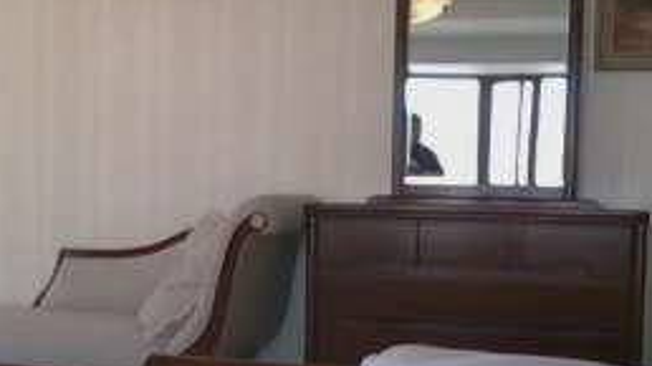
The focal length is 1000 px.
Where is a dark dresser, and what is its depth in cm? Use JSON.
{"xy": [542, 278], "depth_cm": 329.6}
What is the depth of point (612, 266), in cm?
324.5
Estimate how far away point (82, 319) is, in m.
3.798
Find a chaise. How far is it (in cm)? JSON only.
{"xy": [203, 291], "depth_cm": 335.4}
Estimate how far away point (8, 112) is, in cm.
419.2
